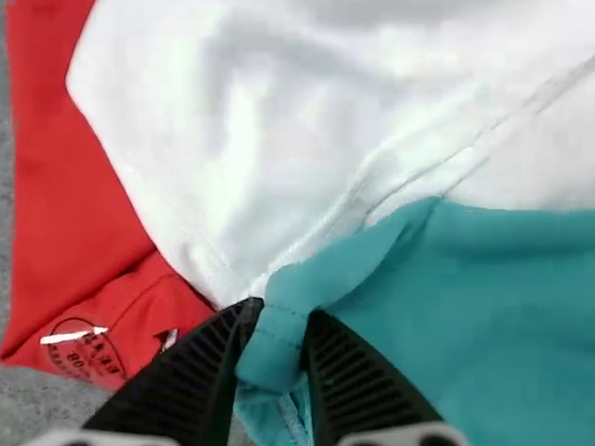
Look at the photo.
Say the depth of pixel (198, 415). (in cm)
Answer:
roughly 8.4 cm
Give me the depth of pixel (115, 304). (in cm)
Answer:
roughly 14.8 cm
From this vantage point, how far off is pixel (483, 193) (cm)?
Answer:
roughly 16.9 cm
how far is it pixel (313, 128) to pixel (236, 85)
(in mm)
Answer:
roughly 30 mm
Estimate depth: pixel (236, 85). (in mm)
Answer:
roughly 153 mm
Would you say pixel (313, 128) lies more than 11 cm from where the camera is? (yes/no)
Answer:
yes
